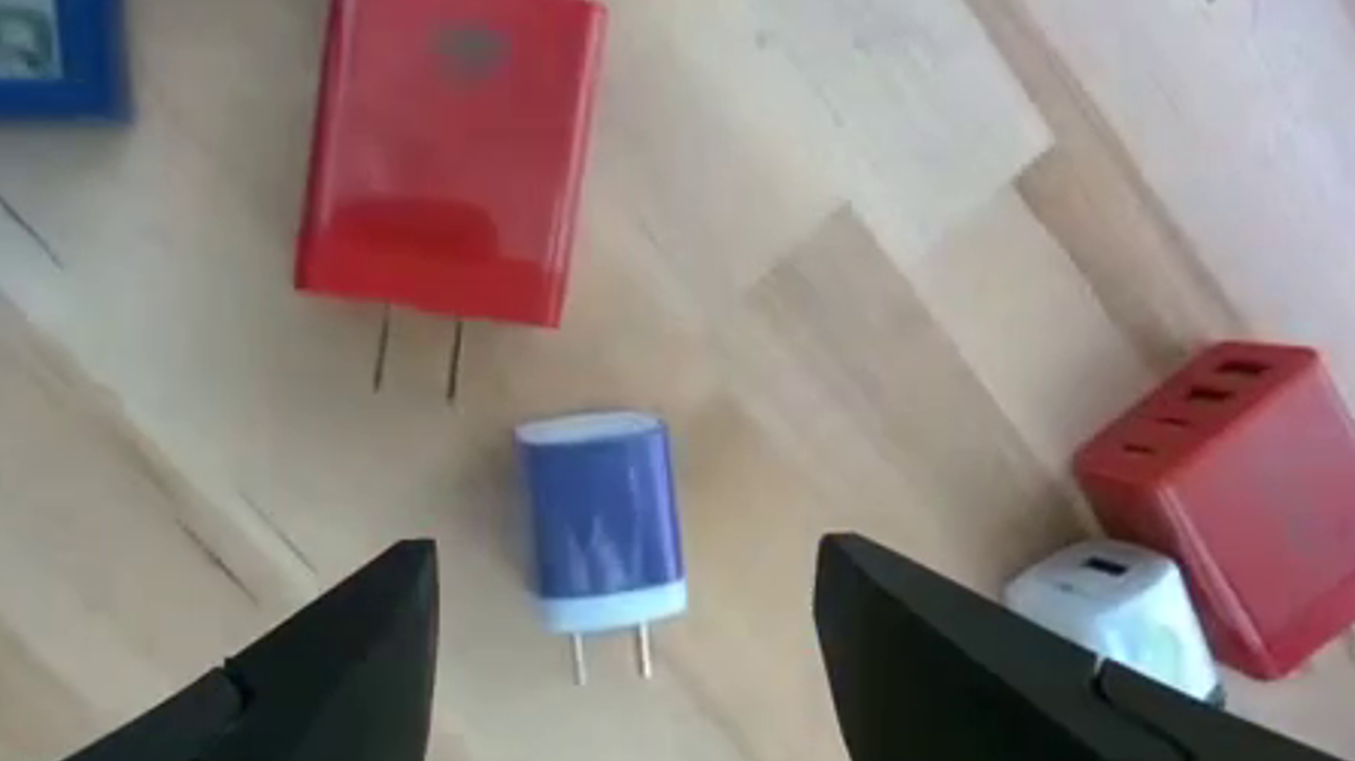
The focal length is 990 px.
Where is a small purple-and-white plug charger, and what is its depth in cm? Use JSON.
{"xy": [598, 529], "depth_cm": 17.3}
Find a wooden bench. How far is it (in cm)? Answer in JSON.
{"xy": [865, 283], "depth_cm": 20.3}
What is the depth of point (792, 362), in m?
0.203
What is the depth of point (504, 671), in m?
0.204
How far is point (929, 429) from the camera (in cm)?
21.1
